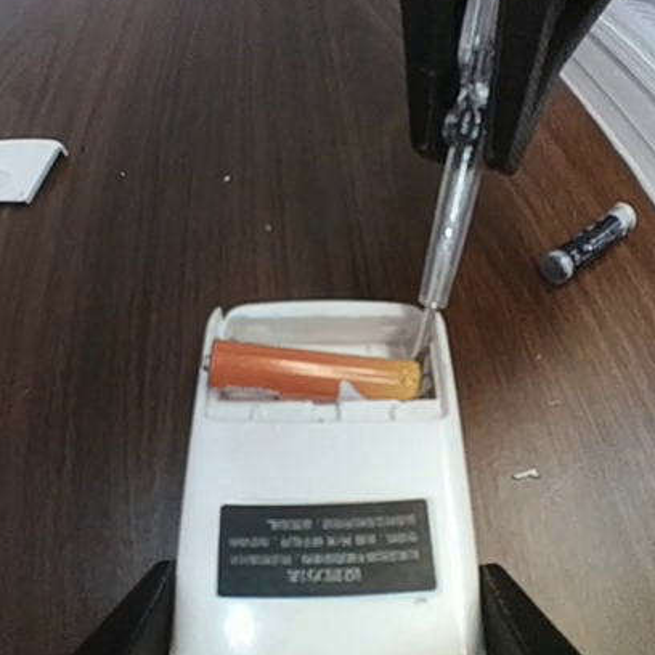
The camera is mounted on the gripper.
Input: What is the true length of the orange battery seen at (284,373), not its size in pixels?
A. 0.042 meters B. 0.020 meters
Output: A
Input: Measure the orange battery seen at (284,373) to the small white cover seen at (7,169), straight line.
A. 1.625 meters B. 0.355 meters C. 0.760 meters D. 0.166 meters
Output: D
